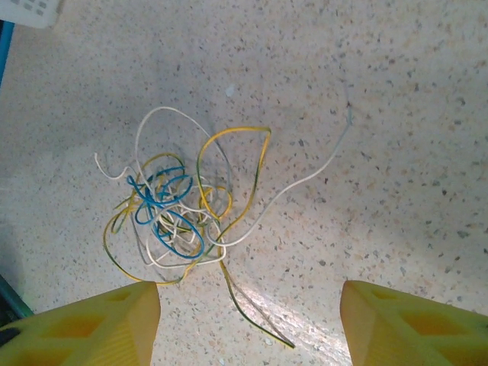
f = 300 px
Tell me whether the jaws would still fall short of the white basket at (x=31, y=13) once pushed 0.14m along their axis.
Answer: yes
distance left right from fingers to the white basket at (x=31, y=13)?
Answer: 26.1cm to the left
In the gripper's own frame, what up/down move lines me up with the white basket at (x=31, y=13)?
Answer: 10.1cm up
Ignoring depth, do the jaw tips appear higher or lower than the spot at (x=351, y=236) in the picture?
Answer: lower
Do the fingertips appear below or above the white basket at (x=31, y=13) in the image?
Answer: below
